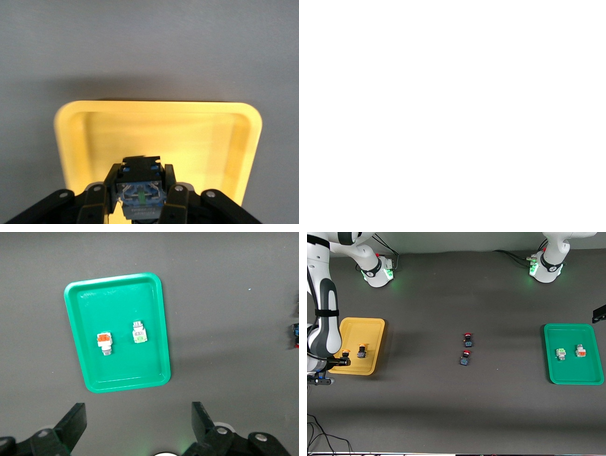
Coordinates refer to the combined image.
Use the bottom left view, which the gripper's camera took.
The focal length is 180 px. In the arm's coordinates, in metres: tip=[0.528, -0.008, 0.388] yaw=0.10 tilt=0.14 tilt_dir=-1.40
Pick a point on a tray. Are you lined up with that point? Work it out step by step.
Tray: pixel (122, 365)
Where the gripper would land: (145, 338)
Offset right in the image ~ -0.076 m
Offset up in the image ~ -0.089 m
Image right, in the arm's axes = (cos(yaw), sin(yaw)) = (cos(0.10), sin(0.10)) = (0.995, 0.100)
Image up, in the arm's axes = (-sin(yaw), cos(yaw)) = (-0.100, 0.995)
Move = offset right * image right + offset up * image up = -0.076 * (0.995, 0.100) + (-0.089) * (-0.100, 0.995) = (-0.067, -0.096) m
Target = tip + move = (0.528, -0.008) + (-0.067, -0.096) = (0.461, -0.104) m
Length of the move = sqrt((-0.067)**2 + (-0.096)**2) = 0.117 m
Lined up (within 0.02 m)? 0.117 >= 0.02, so no
